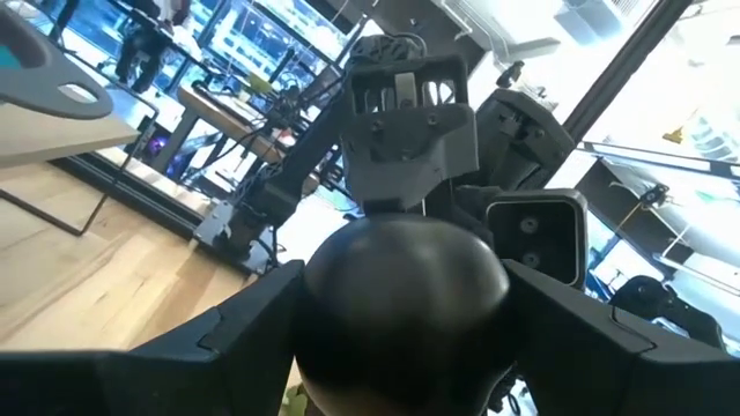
Would you say the dark purple-black fruit located at (x=398, y=306) sits under 0.05 m away from the camera? Return a boolean.
false
how much further is the spot at (x=467, y=31) than the spot at (x=74, y=39) from the cam
Use metres. Number only.
0.70
Estimate how far from the lens the spot at (x=446, y=106) is. Use metres. Number only.
0.16
Calculate the distance from the dark purple-black fruit located at (x=398, y=306) to the spot at (x=446, y=106). Use metres. Number only.
0.10
